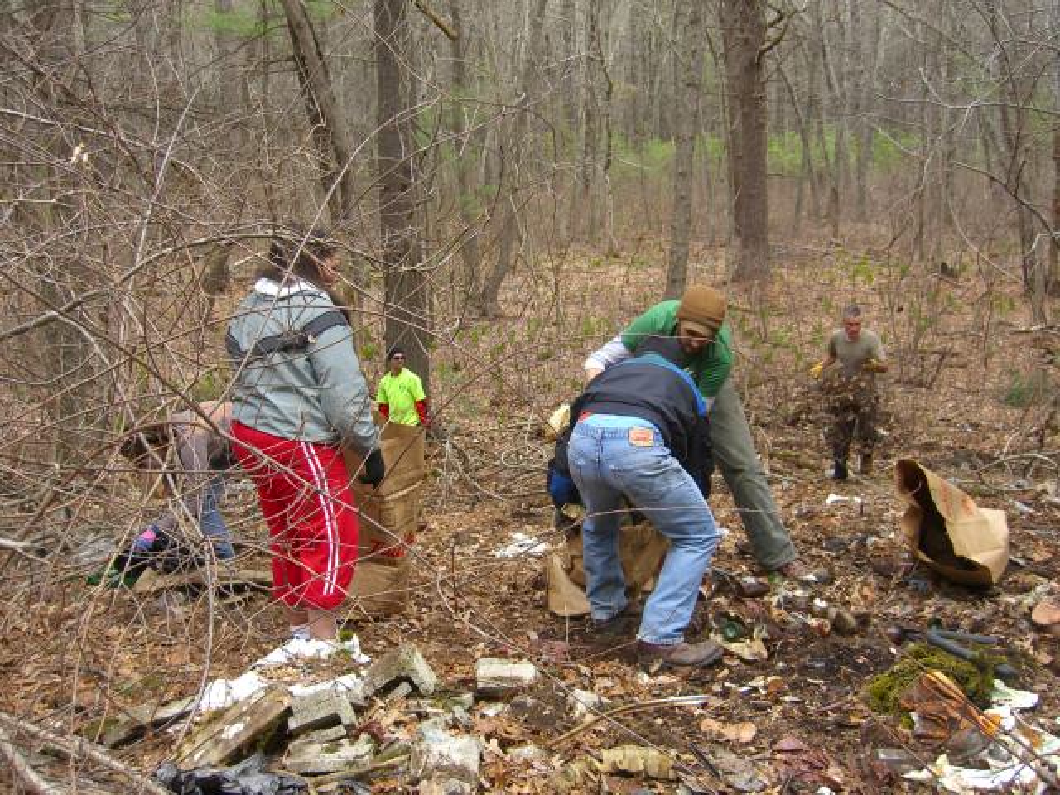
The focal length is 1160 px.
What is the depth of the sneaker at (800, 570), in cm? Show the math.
Edges: (774, 567), (830, 581)
Real size across the line of sight: about 26.0 cm
Apparent size = sqrt((830 - 774)^2 + (581 - 567)^2) = 58 px
Depth = focal length * real size / apparent size = 1160 * 26.0 / 58 = 520.0 cm
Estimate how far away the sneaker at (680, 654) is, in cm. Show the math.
Edges: (638, 655), (723, 653)
Real size across the line of sight: about 31.1 cm
Apparent size = sqrt((723 - 638)^2 + (655 - 653)^2) = 85 px
Depth = focal length * real size / apparent size = 1160 * 31.1 / 85 = 424.4 cm
